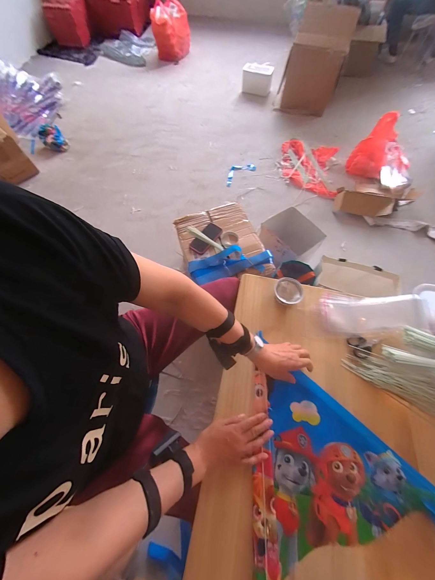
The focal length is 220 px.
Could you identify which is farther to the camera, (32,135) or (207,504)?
(32,135)

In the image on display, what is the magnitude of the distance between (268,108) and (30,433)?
2868 mm

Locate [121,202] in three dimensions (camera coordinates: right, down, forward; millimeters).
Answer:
(-698, -640, 1596)

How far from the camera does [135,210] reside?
1576 mm

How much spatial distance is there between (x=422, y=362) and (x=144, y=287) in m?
0.616

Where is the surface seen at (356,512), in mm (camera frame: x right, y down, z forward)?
(296, 473, 467)

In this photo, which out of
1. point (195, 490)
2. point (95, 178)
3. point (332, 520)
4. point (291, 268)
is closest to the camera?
point (332, 520)

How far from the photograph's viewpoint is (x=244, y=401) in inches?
21.35

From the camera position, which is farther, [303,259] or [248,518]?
[303,259]

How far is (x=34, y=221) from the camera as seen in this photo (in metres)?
0.206

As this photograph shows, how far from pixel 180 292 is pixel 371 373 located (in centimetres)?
54.1

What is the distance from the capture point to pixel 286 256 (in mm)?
1139

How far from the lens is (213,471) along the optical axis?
18.57 inches

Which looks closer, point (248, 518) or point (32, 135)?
point (248, 518)

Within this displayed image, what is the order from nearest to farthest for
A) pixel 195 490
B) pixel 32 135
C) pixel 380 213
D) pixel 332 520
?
pixel 332 520 → pixel 195 490 → pixel 380 213 → pixel 32 135

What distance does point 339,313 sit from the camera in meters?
0.649

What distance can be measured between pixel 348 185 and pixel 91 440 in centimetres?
202.7

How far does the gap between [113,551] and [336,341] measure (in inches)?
23.94

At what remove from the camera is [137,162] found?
179.5 cm

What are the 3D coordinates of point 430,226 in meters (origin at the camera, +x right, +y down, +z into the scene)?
(1.425, -0.424, 1.467)

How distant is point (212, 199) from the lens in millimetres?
1632

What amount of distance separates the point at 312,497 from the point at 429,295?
0.597m

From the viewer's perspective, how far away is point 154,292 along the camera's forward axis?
39.0 cm
